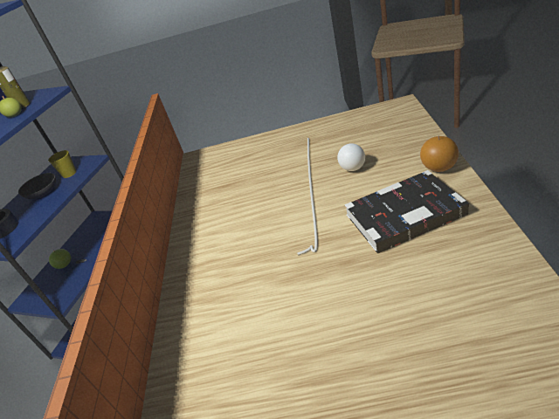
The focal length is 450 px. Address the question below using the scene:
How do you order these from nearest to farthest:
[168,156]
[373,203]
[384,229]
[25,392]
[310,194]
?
[384,229] < [373,203] < [310,194] < [168,156] < [25,392]

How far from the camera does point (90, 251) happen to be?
179.3 cm

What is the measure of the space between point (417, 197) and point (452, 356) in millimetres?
352

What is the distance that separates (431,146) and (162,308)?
0.666 meters

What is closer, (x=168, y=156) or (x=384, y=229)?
(x=384, y=229)

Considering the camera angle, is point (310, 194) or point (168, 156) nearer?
point (310, 194)

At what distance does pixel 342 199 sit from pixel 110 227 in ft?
1.654

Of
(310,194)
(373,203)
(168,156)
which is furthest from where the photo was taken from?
(168,156)

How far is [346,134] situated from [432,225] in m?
0.447

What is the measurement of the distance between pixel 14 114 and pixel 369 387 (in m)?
1.370

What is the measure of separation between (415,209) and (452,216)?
0.238 ft

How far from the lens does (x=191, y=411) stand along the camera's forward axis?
711 mm

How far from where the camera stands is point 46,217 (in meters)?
1.498

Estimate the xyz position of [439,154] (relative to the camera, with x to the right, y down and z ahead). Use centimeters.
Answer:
(34.8, -12.0, 97.6)

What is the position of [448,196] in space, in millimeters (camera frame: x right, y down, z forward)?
(342, -26, 911)

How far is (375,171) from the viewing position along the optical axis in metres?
1.084

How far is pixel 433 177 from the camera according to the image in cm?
96.8

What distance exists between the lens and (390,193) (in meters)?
0.961

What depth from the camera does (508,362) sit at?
0.653 metres

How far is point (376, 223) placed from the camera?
0.901 metres

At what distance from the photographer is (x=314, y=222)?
98.4 centimetres

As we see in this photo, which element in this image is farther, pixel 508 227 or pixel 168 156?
pixel 168 156

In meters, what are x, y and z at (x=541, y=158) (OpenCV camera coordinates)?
(1.199, -0.234, 2.060)
